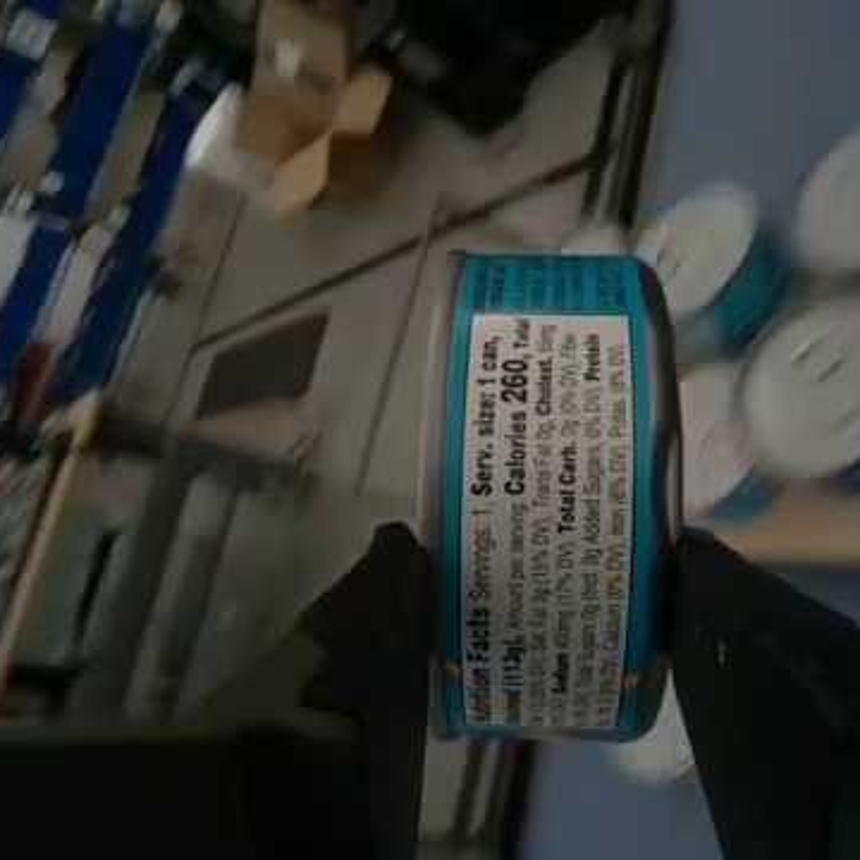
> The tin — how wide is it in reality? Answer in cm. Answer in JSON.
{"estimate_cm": 3.1}
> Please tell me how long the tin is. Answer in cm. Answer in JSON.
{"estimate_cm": 6.9}
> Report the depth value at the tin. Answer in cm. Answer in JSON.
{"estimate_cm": 9.6}
